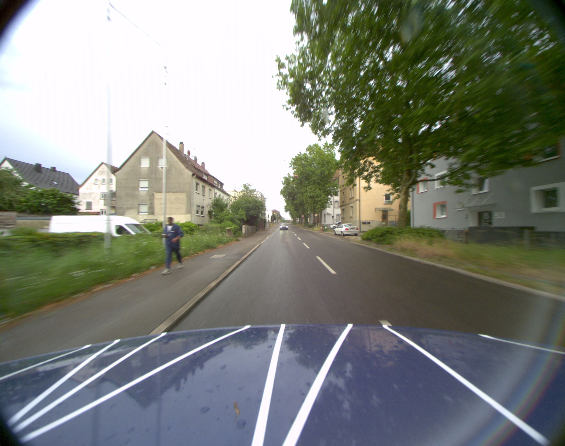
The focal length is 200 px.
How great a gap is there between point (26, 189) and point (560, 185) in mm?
48318

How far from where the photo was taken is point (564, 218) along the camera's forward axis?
10.3 metres

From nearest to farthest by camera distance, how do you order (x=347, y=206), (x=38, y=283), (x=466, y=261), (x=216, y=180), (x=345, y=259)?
(x=38, y=283) → (x=466, y=261) → (x=345, y=259) → (x=216, y=180) → (x=347, y=206)

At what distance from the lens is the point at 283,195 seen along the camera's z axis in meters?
55.3

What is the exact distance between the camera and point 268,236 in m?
23.5

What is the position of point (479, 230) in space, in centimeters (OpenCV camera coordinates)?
(1195, 35, 1211)

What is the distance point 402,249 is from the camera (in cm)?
891

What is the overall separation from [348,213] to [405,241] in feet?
93.7

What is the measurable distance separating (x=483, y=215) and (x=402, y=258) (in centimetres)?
1247

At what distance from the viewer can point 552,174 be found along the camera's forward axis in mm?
10709

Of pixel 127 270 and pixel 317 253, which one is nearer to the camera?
pixel 127 270

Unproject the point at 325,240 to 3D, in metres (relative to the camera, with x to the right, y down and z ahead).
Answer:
(3.68, 1.35, 17.29)

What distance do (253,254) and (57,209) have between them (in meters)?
25.3

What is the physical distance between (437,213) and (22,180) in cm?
4668

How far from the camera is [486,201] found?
1428 cm

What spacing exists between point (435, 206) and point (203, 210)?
2667cm

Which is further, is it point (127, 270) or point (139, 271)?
point (139, 271)

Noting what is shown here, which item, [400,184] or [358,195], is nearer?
[400,184]

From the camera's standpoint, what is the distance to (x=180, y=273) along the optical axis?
6477 millimetres

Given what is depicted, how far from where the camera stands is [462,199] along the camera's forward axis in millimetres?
16199

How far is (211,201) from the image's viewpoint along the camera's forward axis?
2950 centimetres

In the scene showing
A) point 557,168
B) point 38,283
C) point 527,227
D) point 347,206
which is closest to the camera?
point 38,283

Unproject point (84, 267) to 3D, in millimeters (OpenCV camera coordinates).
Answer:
(-5378, 1155, 5362)
